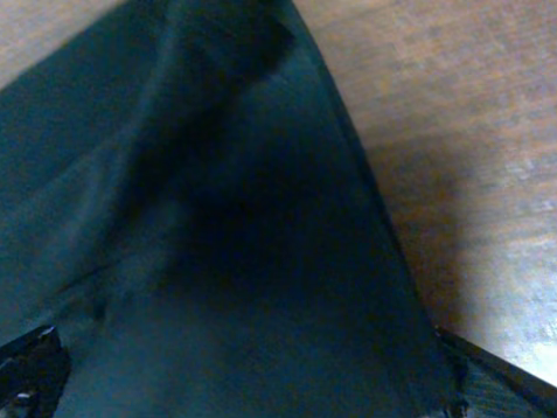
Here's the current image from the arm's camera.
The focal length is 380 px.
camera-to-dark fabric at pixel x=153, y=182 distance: 4.9 in
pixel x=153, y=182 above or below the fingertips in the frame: above
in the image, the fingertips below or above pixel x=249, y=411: above
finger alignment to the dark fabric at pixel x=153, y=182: left 1.1 in, up 1.1 in
